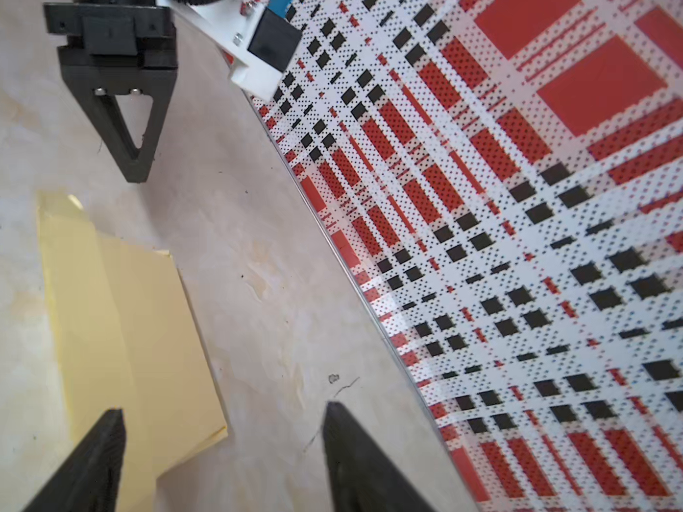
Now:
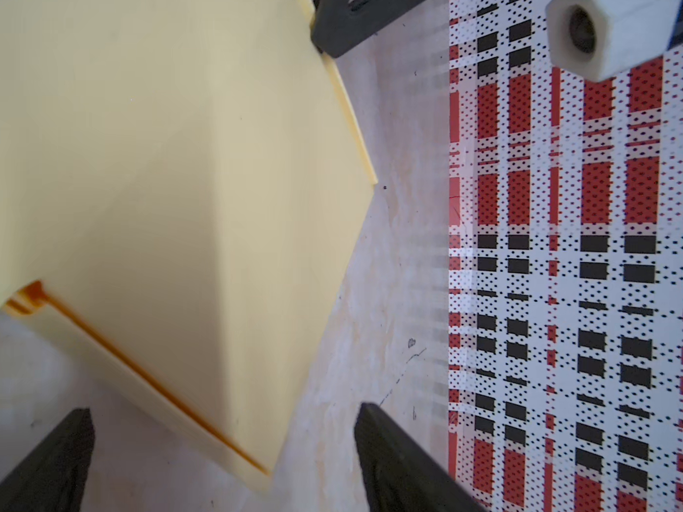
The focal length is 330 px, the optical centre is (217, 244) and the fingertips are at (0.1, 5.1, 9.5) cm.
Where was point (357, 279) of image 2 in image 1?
[235, 349]
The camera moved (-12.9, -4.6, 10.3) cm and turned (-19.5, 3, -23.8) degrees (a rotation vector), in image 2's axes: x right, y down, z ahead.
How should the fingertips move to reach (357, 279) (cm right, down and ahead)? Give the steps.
In image 1: (235, 349)
Lens distortion: small
Without the rotation = (235, 349) rotated by (19.5, -3, 23.8) degrees = (198, 231)
Parallax in x = 198 − 357 = -159 px
Pixels from centre = 198 − 217 = -19 px
Depth = (focal length × move right − pixels from centre × move ahead) ÷ parallax = (330 × (-12.9) − (-19) × 10.3) ÷ (-159) = (-4257 − (-195.7)) ÷ (-159) = -4061.3 ÷ (-159) = 25.5 cm
Right of the camera ≈ 10.8 cm
Down from the camera ≈ 2.5 cm
Offset = (right, down, depth) − fingertips = (10.8, 2.5, 25.5) − (0.1, 5.1, 9.5) = (10.7, -2.6, 16.0) cm
Between the fingers? no
